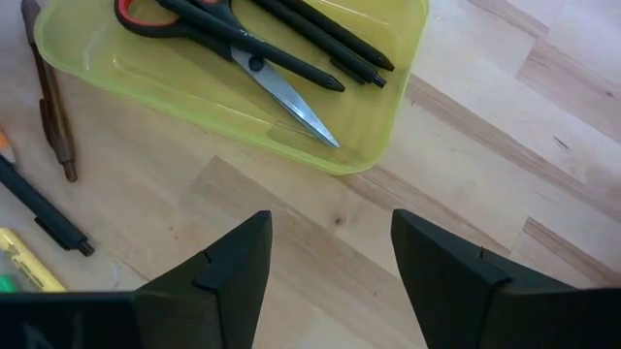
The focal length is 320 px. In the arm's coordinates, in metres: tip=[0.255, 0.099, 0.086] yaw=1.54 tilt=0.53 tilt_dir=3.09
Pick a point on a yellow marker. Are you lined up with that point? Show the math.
Yellow marker: pixel (22, 257)
Where the gripper would land: (324, 229)
Error right in the image ≈ -0.188 m
Error up in the image ≈ -0.017 m
Image right, in the arm's axes = (cos(yaw), sin(yaw)) = (cos(1.54), sin(1.54)) = (0.031, 1.000)
Image up, in the arm's axes = (-sin(yaw), cos(yaw)) = (-1.000, 0.031)
Move = error right × image right + error up × image up = -0.188 × (0.031, 1.000) + (-0.017) × (-1.000, 0.031) = (0.011, -0.189) m
Target = tip + move = (0.255, 0.099) + (0.011, -0.189) = (0.266, -0.090) m
Distance to move = √(0.011² + (-0.189)²) = 0.189 m
Lined up (within 0.02 m)? 0.189 ≥ 0.02, so no
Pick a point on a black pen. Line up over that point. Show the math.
Black pen: pixel (70, 237)
Where the gripper would land: (324, 229)
Error right in the image ≈ -0.159 m
Error up in the image ≈ -0.005 m
Image right, in the arm's axes = (cos(yaw), sin(yaw)) = (cos(1.54), sin(1.54)) = (0.031, 1.000)
Image up, in the arm's axes = (-sin(yaw), cos(yaw)) = (-1.000, 0.031)
Move = error right × image right + error up × image up = -0.159 × (0.031, 1.000) + (-0.005) × (-1.000, 0.031) = (0.000, -0.159) m
Target = tip + move = (0.255, 0.099) + (0.000, -0.159) = (0.255, -0.060) m
Distance to move = √(0.000² + (-0.159)²) = 0.159 m
Already lined up (within 0.02 m)? 0.159 ≥ 0.02, so no
